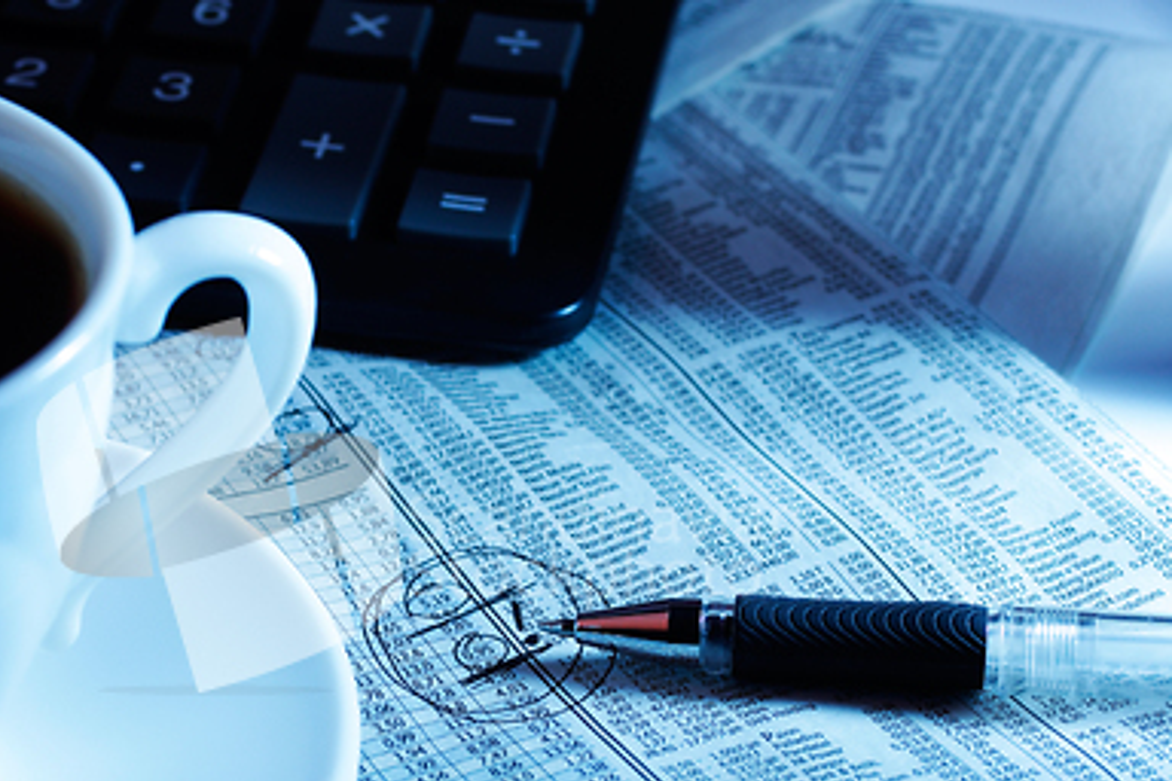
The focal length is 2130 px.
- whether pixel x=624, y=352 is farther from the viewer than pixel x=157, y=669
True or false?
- true
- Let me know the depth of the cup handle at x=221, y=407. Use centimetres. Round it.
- 21 cm
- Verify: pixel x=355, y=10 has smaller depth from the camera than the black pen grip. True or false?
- false
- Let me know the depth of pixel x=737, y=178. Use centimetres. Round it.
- 33 cm
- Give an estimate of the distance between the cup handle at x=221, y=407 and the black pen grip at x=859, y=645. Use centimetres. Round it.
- 8 cm
